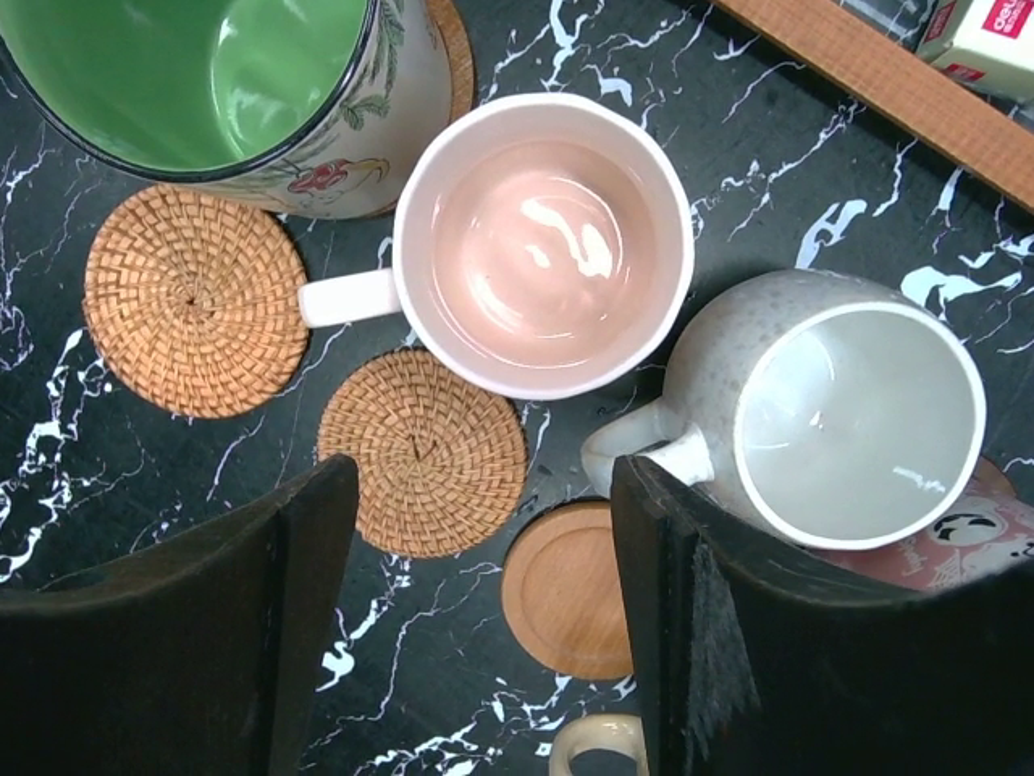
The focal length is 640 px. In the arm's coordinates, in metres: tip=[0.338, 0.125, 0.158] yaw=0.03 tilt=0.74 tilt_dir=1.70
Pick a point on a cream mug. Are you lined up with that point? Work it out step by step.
Cream mug: pixel (824, 408)
Spot straight below the gripper: (521, 386)
Offset right in the image: about 0.129 m
Offset up in the image: about -0.006 m
Image right, in the arm's axes = (cos(yaw), sin(yaw)) = (cos(0.03), sin(0.03)) = (1.000, 0.030)
Image up, in the arm's axes = (-sin(yaw), cos(yaw)) = (-0.030, 1.000)
Move = offset right * image right + offset up * image up = 0.129 * (1.000, 0.030) + (-0.006) * (-0.030, 1.000) = (0.129, -0.002) m
Target = tip + move = (0.338, 0.125) + (0.129, -0.002) = (0.467, 0.123) m
Length of the move = sqrt(0.129^2 + (-0.002)^2) = 0.129 m
Lined up (within 0.02 m)? 0.129 >= 0.02, so no
